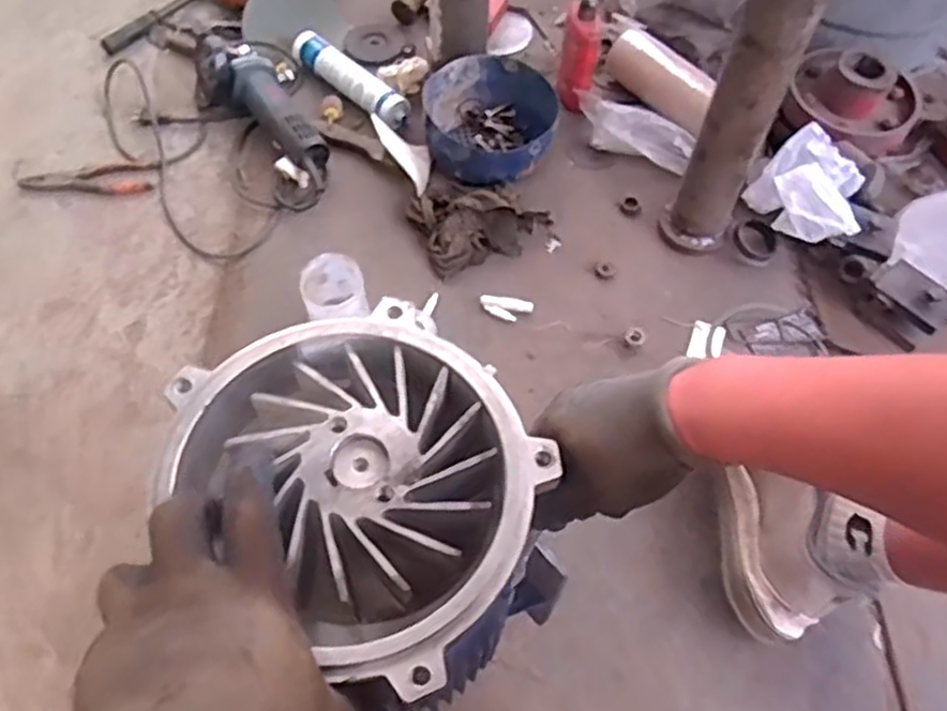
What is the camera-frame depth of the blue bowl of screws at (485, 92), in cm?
112.4
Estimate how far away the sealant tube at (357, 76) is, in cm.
118.8
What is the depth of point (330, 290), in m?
0.91
